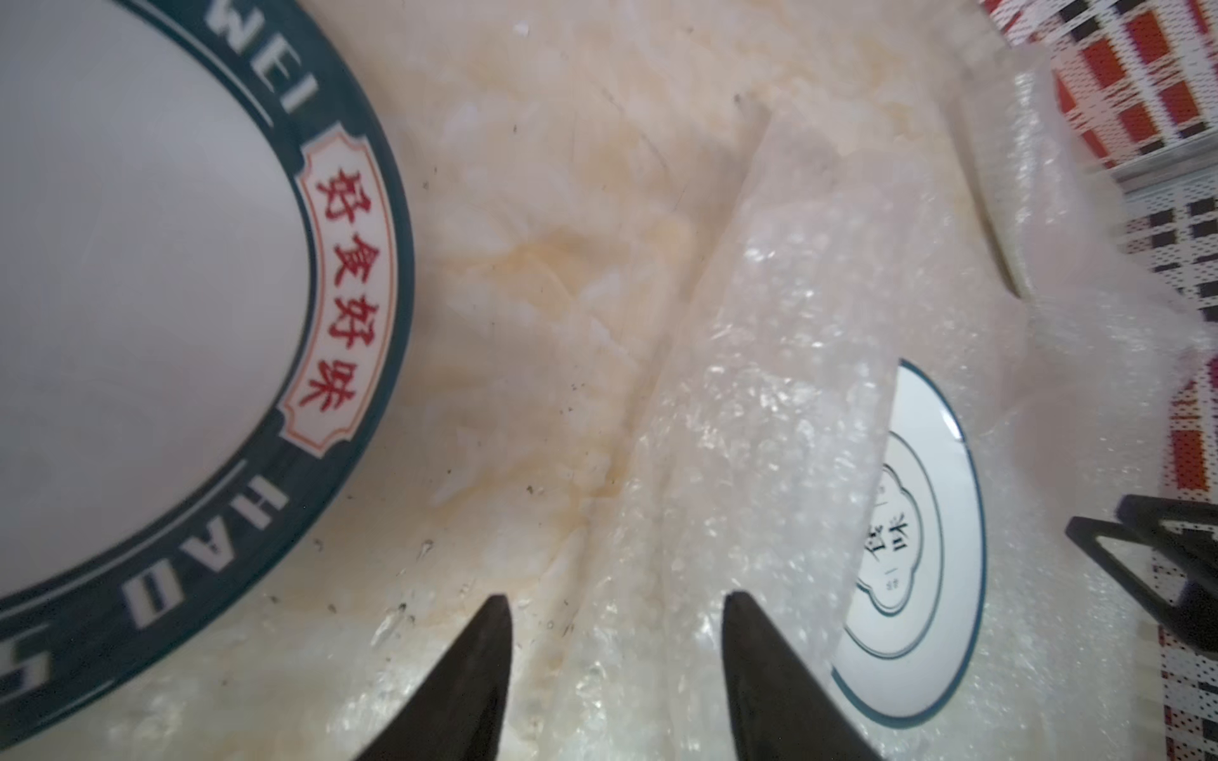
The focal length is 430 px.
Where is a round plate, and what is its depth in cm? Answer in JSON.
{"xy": [920, 590], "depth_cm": 26.2}
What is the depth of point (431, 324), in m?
0.16
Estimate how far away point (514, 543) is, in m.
0.16
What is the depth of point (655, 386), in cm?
19.4
